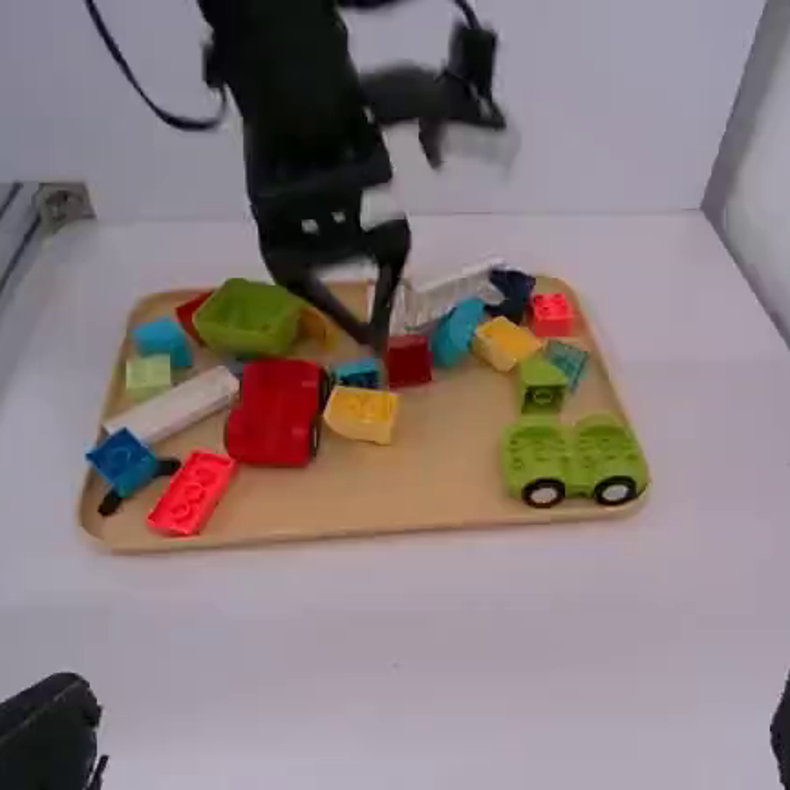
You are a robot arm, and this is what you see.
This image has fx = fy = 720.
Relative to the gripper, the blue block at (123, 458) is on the left.
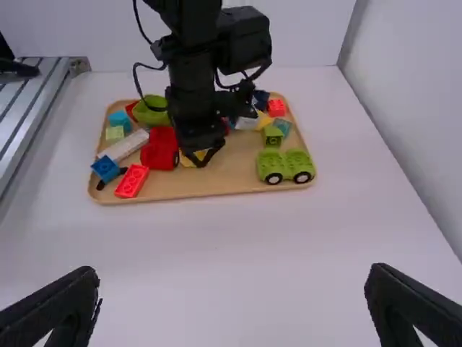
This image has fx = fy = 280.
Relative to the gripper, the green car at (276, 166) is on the right.
